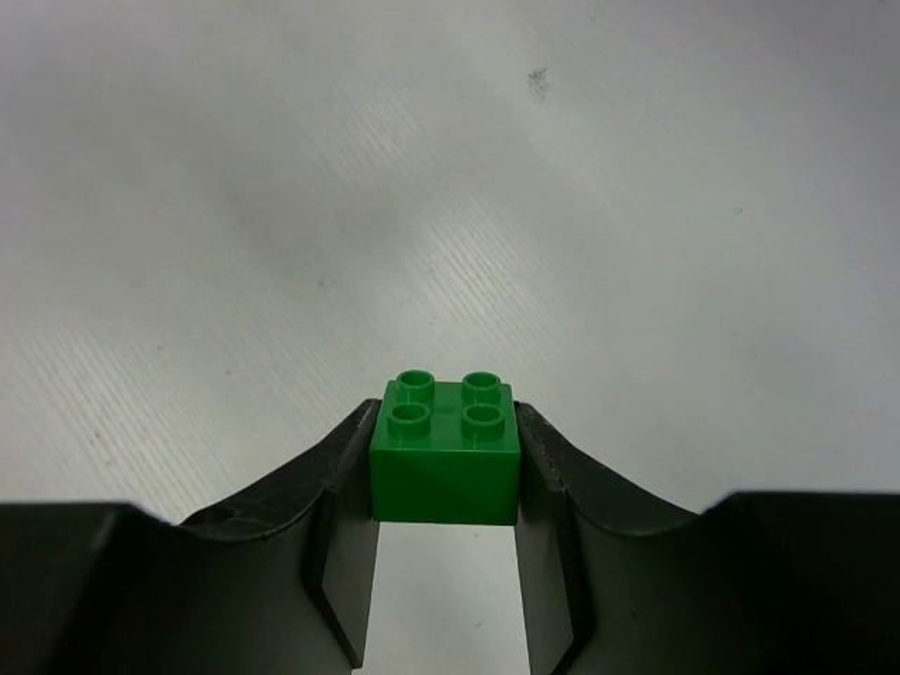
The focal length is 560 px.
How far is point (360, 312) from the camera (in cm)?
30.2
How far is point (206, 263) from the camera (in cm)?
30.3
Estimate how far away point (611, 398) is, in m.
0.30
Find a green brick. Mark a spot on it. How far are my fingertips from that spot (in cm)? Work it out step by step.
Where the fingertips would meet: pixel (445, 413), depth ≈ 14.9 cm
Green brick: pixel (445, 442), depth ≈ 11.6 cm
Forward = object depth − fingertip depth = 11.6 − 14.9 = -3.3 cm
Right of the fingertips ≈ 0.0 cm
Down from the fingertips ≈ 0.1 cm
Straight-line distance = √(forward² + right² + down²) = √((-3.3)² + 0.0² + 0.1²) = 3.3 cm
